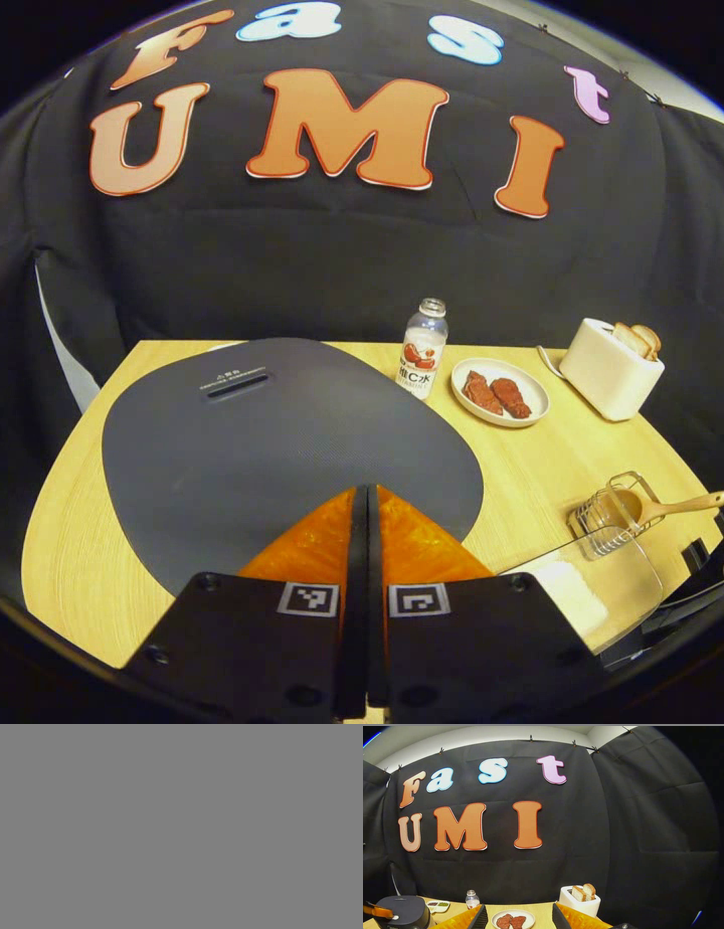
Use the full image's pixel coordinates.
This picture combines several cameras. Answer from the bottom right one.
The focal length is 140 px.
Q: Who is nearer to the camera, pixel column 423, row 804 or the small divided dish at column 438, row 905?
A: The small divided dish at column 438, row 905.
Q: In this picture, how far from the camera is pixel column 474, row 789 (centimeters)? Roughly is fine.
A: Roughly 72 centimeters.
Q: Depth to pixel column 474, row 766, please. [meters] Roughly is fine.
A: Roughly 0.75 meters.
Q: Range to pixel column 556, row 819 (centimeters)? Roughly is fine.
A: Roughly 80 centimeters.
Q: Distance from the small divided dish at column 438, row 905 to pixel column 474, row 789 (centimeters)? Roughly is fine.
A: Roughly 83 centimeters.
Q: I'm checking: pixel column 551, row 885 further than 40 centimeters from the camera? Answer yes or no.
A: Yes.
